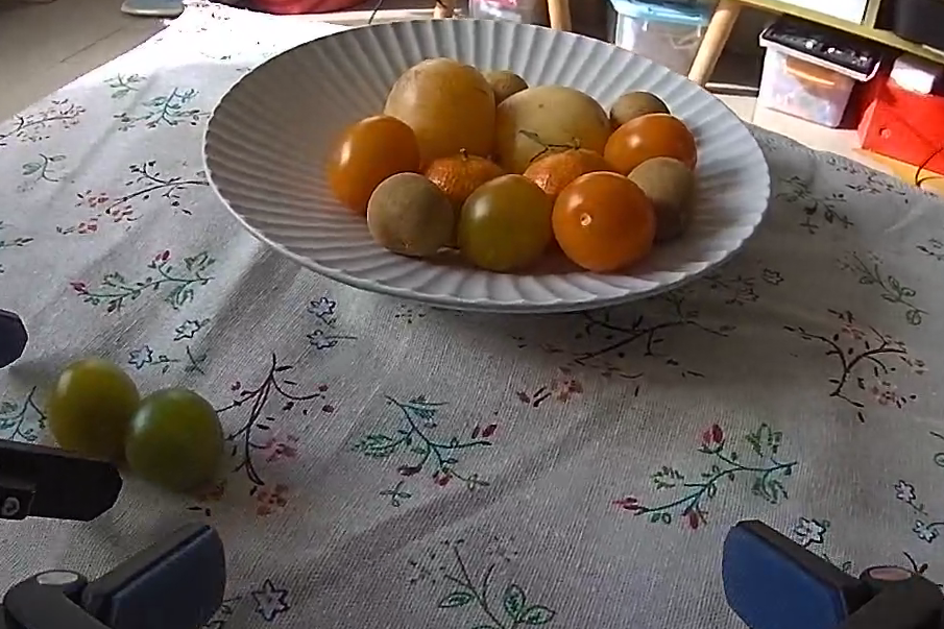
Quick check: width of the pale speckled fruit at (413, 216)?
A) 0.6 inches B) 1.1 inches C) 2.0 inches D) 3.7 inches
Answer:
B
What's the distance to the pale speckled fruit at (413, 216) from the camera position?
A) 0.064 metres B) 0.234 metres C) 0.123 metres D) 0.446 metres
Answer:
B
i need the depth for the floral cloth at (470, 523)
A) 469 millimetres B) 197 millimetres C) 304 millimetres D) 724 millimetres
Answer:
B
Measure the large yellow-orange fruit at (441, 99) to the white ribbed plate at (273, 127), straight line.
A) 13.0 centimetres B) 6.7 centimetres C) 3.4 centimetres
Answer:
B
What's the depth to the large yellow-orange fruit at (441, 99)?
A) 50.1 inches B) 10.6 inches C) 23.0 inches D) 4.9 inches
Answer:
B
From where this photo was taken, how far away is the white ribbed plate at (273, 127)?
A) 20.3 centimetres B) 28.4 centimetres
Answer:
B
